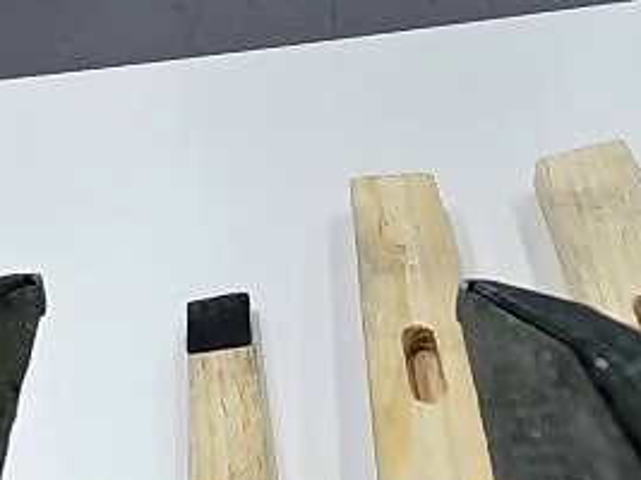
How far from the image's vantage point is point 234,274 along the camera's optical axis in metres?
0.303

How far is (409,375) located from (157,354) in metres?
0.101

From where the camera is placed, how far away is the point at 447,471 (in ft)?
0.644

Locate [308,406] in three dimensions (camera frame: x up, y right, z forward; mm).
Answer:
(-57, -4, 245)

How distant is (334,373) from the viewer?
0.256 m

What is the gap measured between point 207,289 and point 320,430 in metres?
0.088

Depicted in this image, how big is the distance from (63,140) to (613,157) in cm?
29.0

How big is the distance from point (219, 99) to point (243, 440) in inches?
10.17

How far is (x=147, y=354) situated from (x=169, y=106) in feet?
0.665

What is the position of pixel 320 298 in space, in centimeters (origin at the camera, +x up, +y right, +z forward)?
(-2.3, 0.0, 28.7)

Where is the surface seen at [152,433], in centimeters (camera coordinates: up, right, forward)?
(-6.6, -5.8, 24.2)

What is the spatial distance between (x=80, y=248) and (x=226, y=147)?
0.099m

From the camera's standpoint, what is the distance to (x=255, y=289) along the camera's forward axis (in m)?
0.295

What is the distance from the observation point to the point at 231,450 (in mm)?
218

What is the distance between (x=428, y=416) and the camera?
0.693 feet

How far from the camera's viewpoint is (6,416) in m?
0.084

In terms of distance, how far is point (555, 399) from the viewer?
0.073m

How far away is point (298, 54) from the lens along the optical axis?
1.522 feet

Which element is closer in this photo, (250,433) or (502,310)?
(502,310)
